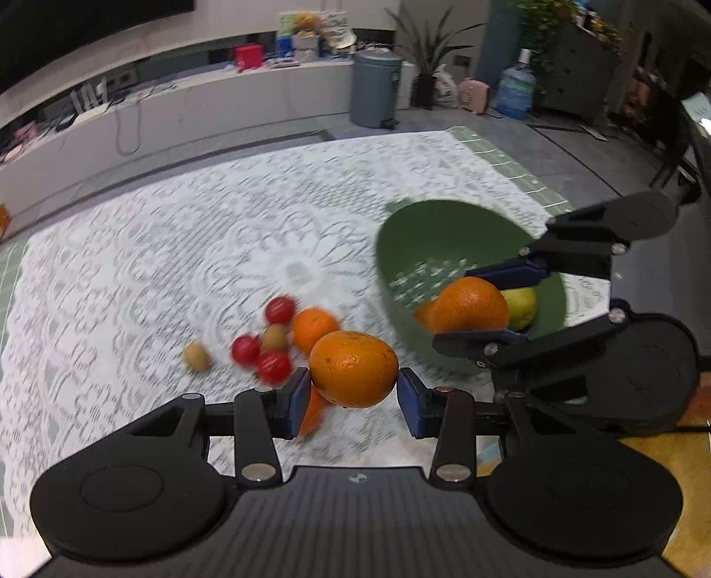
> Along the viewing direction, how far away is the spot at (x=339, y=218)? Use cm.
43.9 centimeters
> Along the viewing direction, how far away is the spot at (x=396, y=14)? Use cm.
146.7 centimeters
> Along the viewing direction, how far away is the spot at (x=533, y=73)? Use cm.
185.4 centimeters
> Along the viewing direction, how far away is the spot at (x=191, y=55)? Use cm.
126.4 centimeters
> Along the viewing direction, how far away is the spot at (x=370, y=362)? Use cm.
14.1 centimeters
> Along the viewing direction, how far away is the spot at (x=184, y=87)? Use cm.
117.8 centimeters
